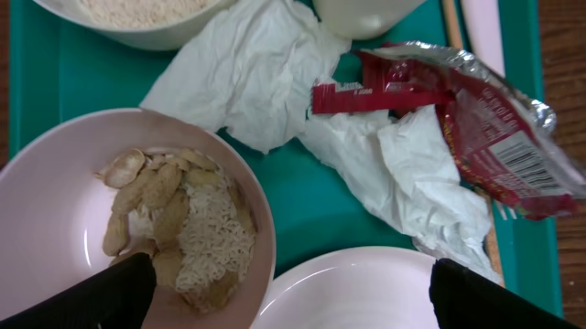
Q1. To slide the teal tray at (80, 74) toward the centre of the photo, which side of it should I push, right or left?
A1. Left.

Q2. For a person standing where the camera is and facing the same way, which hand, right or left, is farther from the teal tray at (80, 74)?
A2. Right.

